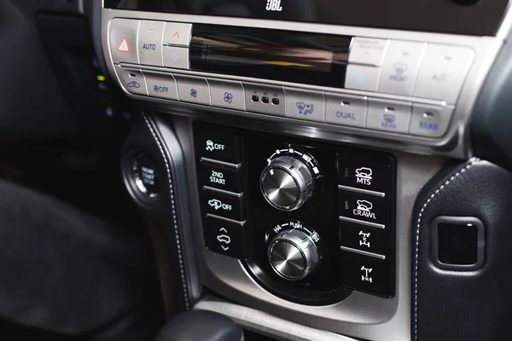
How long is it, the push button switch at 364,176? No need to be exact.
Answer:
around 4 centimetres
In the real world which is larger: the glossy black panel at 270,54 or the row of control button at 293,101?
Answer:
the row of control button
Straight-line distance, the row of control button at 293,101 to the glossy black panel at 270,54? No need to be exact.
Answer:
around 4 centimetres
